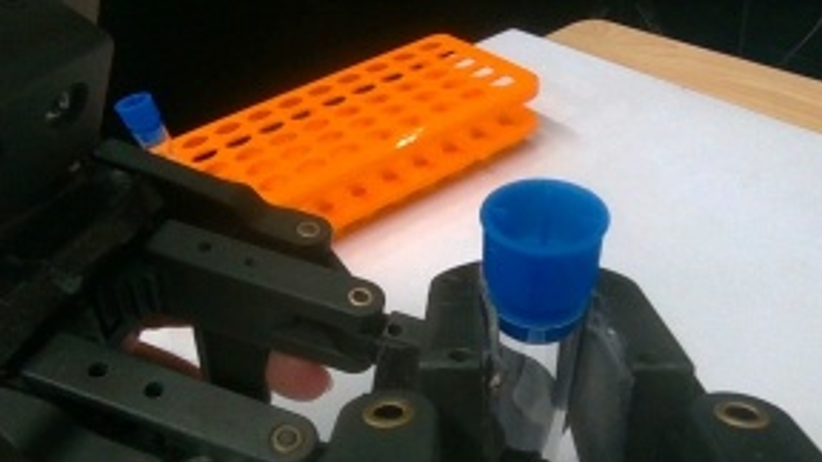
<question>Planning a pinch grasp on the blue cap near (546, 221): how wide is it? (Unit: cm)</question>
<answer>I'd put it at 1.2 cm.</answer>
<question>How much distance separates the camera from the blue cap near (546, 221)? (Unit: cm)</question>
<answer>Close to 6.9 cm.</answer>
<question>What would a ruler say the blue cap near (546, 221) is, lengthwise? (Unit: cm)</question>
<answer>Roughly 1.8 cm at its longest.</answer>
<question>From the orange rack near (341, 149), how far is the blue cap near (546, 221)? (Unit: cm)</question>
<answer>approx 31.4 cm</answer>
<question>Checking: how far is the orange rack from my camera right now? (Unit: cm)</question>
<answer>It's 36.3 cm away.</answer>
